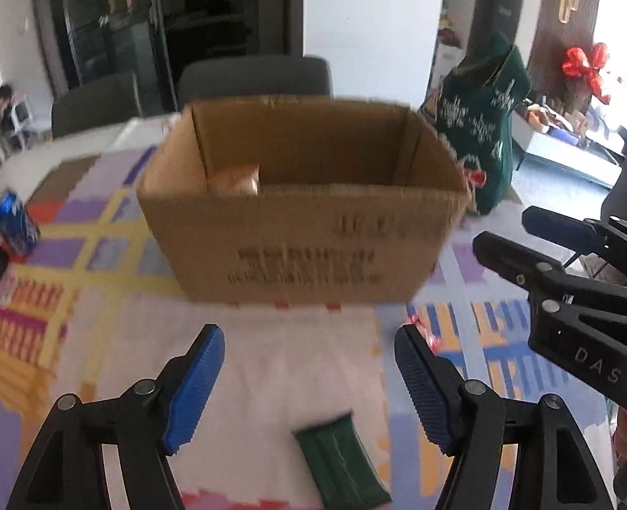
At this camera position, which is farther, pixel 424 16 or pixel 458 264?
pixel 424 16

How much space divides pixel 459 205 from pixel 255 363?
0.21 metres

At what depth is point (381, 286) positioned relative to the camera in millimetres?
262

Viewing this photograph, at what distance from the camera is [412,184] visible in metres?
0.29

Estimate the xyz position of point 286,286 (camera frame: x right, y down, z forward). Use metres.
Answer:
(-0.024, 0.028, 0.259)

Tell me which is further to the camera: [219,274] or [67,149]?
[67,149]

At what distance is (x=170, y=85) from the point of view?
1271mm

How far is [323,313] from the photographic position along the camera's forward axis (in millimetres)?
288

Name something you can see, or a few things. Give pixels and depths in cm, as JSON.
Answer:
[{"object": "dark green snack packet", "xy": [340, 471], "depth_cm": 18.5}, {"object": "patterned tablecloth", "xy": [73, 272], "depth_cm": 30.3}]

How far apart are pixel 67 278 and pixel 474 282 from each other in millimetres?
526

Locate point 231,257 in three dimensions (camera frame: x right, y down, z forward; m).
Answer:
(-0.063, 0.002, 0.222)

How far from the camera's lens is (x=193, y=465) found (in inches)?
7.36

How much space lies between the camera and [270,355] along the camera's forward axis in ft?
0.85

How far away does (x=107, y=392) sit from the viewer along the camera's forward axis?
216mm

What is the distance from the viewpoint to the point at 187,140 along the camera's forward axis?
0.26 meters

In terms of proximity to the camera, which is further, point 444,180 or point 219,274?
point 219,274

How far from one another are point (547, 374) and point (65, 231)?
693mm

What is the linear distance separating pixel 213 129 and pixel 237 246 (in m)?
0.15
